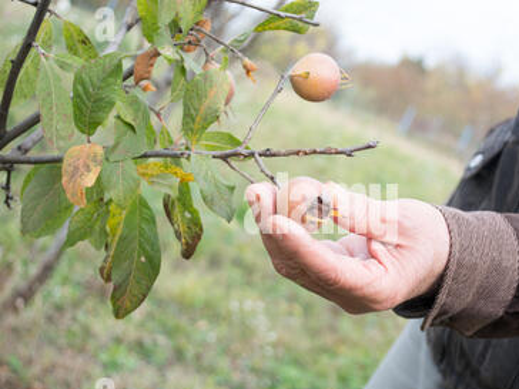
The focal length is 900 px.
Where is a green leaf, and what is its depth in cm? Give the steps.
Pixel: (134, 258)
Edge pixels: (124, 317), (141, 195)
Span in pixels = sqrt((141 - 124)^2 + (317 - 195)^2) = 123 px
Actual span ≈ 9.5 cm
Distance = focal length * actual span / span in pixels = 900 * 9.5 / 123 = 69.5 cm
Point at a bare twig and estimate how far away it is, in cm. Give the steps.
Pixel: (258, 121)
Edge pixels: (258, 168), (288, 69)
Span in pixels = sqrt((288 - 258)^2 + (168 - 69)^2) = 103 px
Actual span ≈ 7.1 cm
Distance = focal length * actual span / span in pixels = 900 * 7.1 / 103 = 62.0 cm
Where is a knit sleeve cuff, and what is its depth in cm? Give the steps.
Pixel: (476, 271)
Edge pixels: (462, 332), (491, 213)
Span in pixels = sqrt((491 - 462)^2 + (332 - 213)^2) = 122 px
Actual span ≈ 9.8 cm
Distance = focal length * actual span / span in pixels = 900 * 9.8 / 122 = 72.3 cm
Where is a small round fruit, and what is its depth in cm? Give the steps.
Pixel: (301, 201)
Edge pixels: (294, 178), (308, 230)
Span in pixels = sqrt((308 - 294)^2 + (230 - 178)^2) = 54 px
Actual span ≈ 3.6 cm
Distance = focal length * actual span / span in pixels = 900 * 3.6 / 54 = 60.0 cm
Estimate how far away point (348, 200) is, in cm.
63.2
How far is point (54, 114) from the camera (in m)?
0.652
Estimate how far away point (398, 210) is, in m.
0.663
